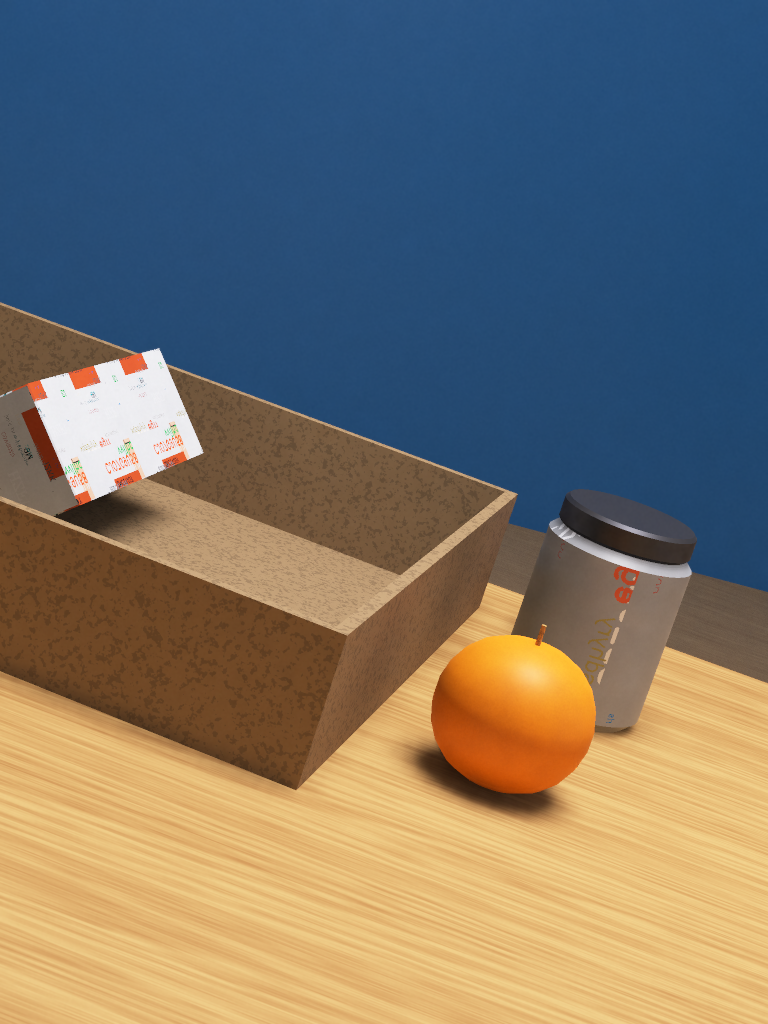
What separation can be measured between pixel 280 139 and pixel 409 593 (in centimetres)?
324.4

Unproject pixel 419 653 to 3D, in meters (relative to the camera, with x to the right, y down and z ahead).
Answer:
(0.019, 0.076, 1.192)

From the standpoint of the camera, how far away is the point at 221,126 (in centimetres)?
420.9

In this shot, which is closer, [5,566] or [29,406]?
[5,566]

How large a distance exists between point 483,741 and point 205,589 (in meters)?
0.15

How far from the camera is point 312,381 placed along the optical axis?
4386mm

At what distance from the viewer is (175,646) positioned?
0.98 metres

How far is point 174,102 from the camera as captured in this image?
13.718 feet

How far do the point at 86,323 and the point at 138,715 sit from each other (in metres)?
3.34

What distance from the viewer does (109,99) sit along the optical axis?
13.646 feet

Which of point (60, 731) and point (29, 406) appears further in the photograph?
point (29, 406)

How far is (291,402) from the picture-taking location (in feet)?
14.41

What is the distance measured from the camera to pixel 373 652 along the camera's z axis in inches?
41.21

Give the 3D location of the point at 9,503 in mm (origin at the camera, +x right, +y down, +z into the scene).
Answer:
(-167, -4, 995)

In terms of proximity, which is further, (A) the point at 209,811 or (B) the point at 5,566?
(B) the point at 5,566

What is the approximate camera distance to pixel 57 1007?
73.2 centimetres

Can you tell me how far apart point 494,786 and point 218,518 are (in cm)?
37.3
